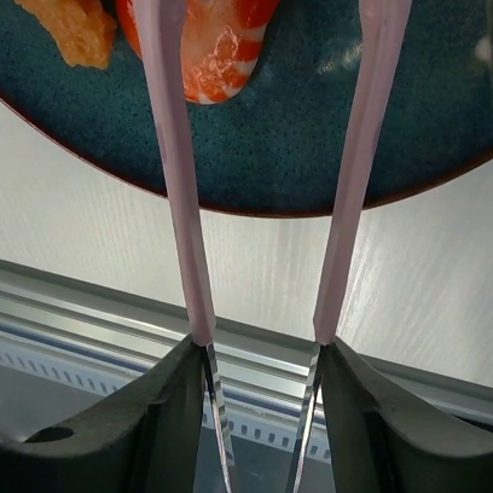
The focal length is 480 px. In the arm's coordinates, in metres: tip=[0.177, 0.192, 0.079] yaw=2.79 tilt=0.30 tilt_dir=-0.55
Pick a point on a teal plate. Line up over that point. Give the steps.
Teal plate: at (419, 117)
Spot straight below the gripper: (313, 204)
Error right in the image ≈ 0.032 m
Error up in the image ≈ 0.054 m
Image right, in the arm's axes = (cos(yaw), sin(yaw)) = (cos(2.79), sin(2.79)) = (-0.939, 0.344)
Image up, in the arm's axes = (-sin(yaw), cos(yaw)) = (-0.344, -0.939)
Move = error right × image right + error up × image up = 0.032 × (-0.939, 0.344) + 0.054 × (-0.344, -0.939) = (-0.049, -0.040) m
Goal = tip + move = (0.177, 0.192) + (-0.049, -0.040) = (0.128, 0.152) m
Distance to move = √((-0.049)² + (-0.040)²) = 0.063 m
Lined up before the move (within 0.02 m)? 0.063 ≥ 0.02, so no
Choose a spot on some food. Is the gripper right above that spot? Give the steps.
Food: at (221, 45)
Spot straight below the gripper: (313, 204)
Error right in the image ≈ -0.027 m
Error up in the image ≈ 0.069 m
Image right, in the arm's axes = (cos(yaw), sin(yaw)) = (cos(2.79), sin(2.79)) = (-0.939, 0.344)
Image up, in the arm's axes = (-sin(yaw), cos(yaw)) = (-0.344, -0.939)
Move = error right × image right + error up × image up = -0.027 × (-0.939, 0.344) + 0.069 × (-0.344, -0.939) = (0.002, -0.074) m
Goal = tip + move = (0.177, 0.192) + (0.002, -0.074) = (0.179, 0.118) m
Distance to move = √(0.002² + (-0.074)²) = 0.074 m
Lined up (within 0.02 m)? 0.074 ≥ 0.02, so no
